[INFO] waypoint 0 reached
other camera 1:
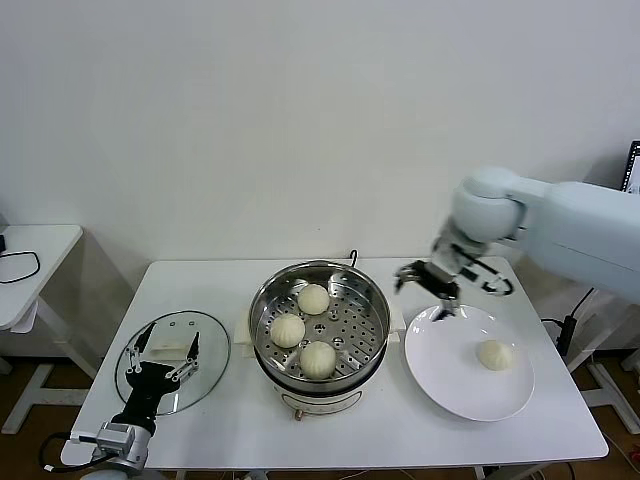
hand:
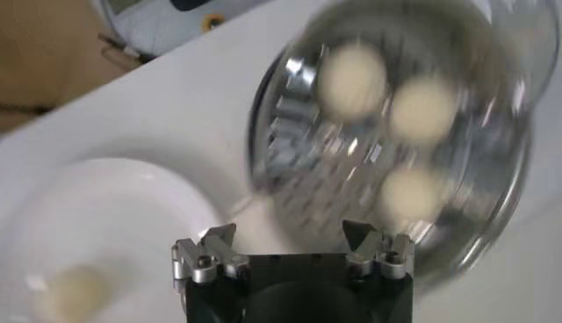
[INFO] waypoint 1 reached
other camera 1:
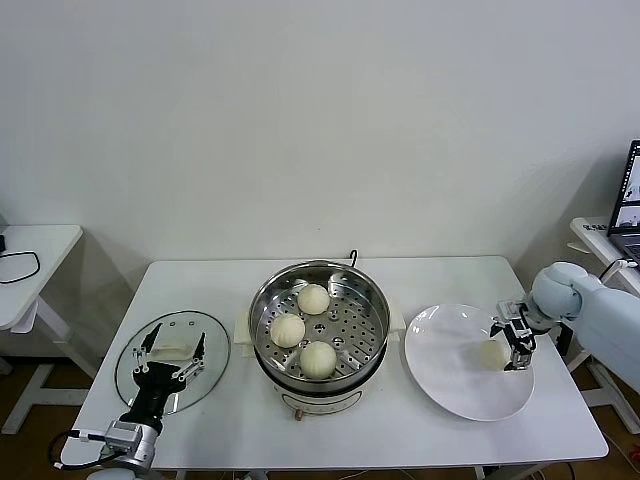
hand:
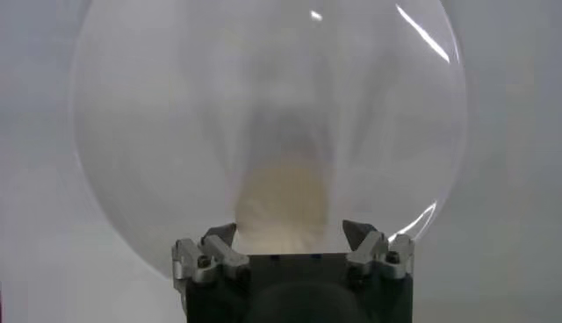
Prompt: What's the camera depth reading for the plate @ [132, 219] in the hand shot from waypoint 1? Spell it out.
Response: twenty-three centimetres

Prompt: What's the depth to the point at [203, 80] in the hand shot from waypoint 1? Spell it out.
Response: twenty-four centimetres

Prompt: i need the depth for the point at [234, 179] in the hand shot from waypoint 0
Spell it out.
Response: forty-seven centimetres

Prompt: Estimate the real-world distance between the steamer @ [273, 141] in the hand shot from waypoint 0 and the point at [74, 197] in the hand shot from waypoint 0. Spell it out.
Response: thirty-one centimetres

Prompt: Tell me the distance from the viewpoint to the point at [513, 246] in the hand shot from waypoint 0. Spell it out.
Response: fifty-seven centimetres

